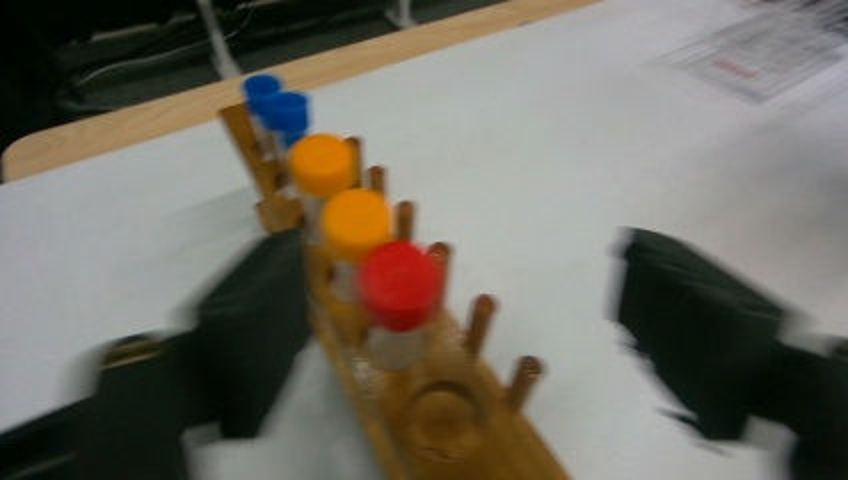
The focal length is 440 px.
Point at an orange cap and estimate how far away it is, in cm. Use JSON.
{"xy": [323, 155], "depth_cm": 14.6}
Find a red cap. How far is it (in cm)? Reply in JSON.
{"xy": [411, 305], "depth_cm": 11.9}
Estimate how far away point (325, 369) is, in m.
0.222
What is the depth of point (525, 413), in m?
0.213
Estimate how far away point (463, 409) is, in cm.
19.9
